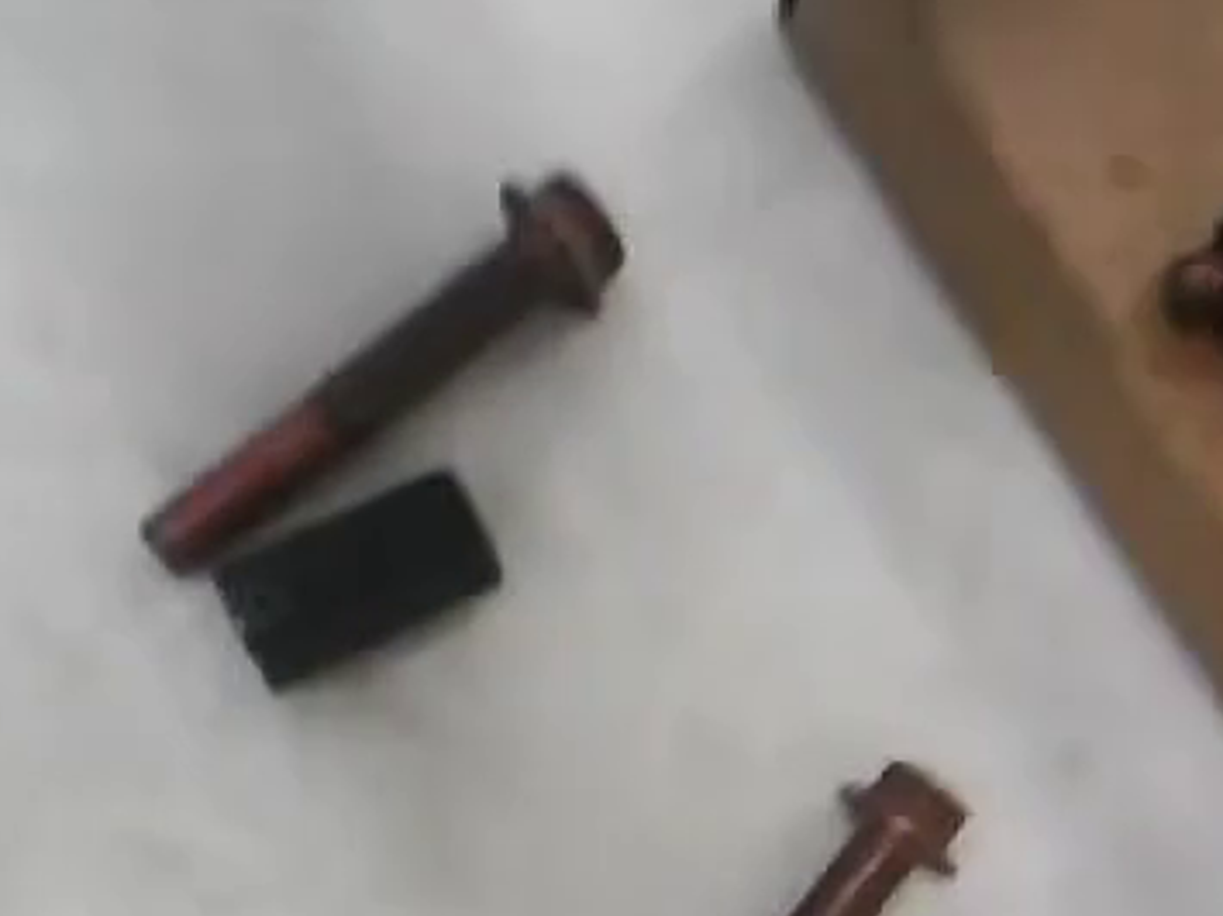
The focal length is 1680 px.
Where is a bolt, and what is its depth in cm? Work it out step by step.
Pixel: (559, 253)
Opposite edges: (249, 529), (597, 205)
Span in the image = √((597 − 249)² + (529 − 205)²) = 475 px
Actual span ≈ 6.4 cm
Depth = focal length × actual span / span in the image = 1680 × 6.4 / 475 = 22.6 cm
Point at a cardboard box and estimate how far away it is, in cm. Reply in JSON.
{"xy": [1059, 105], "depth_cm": 26.0}
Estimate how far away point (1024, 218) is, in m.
0.225
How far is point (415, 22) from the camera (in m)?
0.238
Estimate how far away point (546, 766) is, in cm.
23.8
